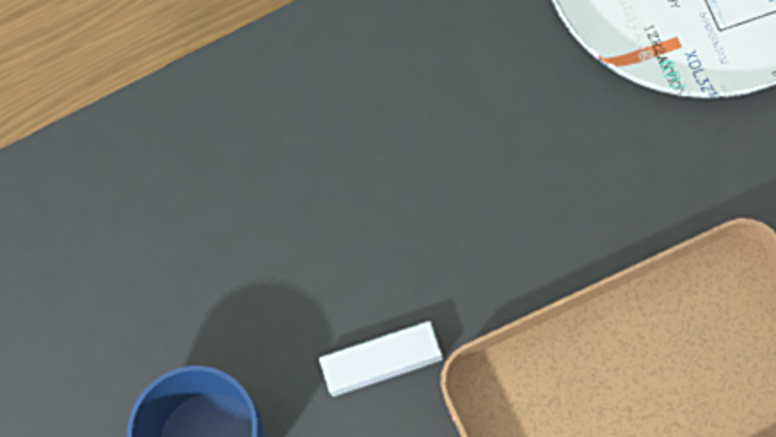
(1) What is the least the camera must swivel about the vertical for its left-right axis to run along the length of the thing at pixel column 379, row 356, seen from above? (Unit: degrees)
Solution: 17
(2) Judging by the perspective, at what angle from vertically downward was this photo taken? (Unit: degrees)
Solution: 19
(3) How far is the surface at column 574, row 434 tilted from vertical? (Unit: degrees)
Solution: 90
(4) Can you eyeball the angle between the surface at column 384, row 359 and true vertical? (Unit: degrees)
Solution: 90
